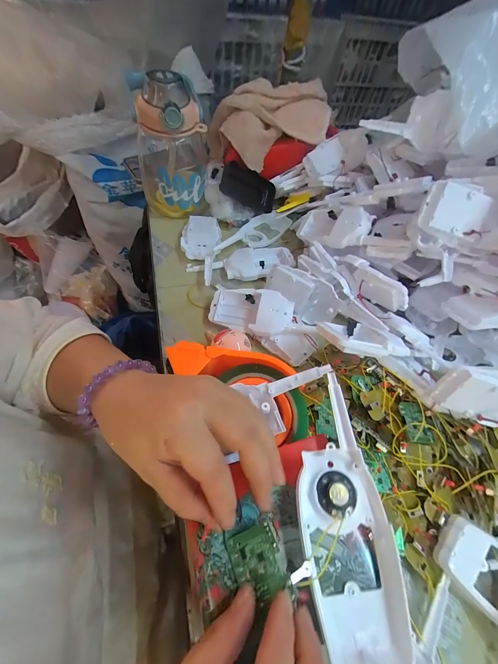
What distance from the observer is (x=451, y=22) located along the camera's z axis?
0.314 metres

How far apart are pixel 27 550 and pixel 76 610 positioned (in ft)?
0.268

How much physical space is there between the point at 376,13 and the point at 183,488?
131.6 centimetres

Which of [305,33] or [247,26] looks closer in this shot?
[305,33]

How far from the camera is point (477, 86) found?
314 mm

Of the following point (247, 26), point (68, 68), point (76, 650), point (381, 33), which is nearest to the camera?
point (76, 650)

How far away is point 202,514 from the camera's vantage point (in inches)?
6.23

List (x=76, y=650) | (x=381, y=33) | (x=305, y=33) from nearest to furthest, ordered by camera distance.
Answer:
(x=76, y=650) → (x=305, y=33) → (x=381, y=33)

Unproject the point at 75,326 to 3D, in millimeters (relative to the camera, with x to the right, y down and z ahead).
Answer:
(-178, -5, 274)

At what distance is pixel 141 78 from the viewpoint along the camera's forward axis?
1.278 feet

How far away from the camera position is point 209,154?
578mm

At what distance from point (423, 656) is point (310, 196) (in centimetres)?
56.0

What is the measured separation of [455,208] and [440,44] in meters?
0.213

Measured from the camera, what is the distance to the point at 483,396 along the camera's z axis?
0.265 m

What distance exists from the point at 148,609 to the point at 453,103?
66.3 cm

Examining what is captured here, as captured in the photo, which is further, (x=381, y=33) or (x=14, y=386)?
(x=381, y=33)

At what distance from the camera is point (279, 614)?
0.135m

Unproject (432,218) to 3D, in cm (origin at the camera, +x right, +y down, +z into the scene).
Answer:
(19.9, -12.3, 29.1)

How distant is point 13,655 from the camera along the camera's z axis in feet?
0.512

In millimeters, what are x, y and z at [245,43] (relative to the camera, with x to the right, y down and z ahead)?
(-10, -798, 743)

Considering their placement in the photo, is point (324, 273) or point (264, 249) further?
point (264, 249)

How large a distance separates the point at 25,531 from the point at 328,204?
483mm

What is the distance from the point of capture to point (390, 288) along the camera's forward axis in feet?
1.039
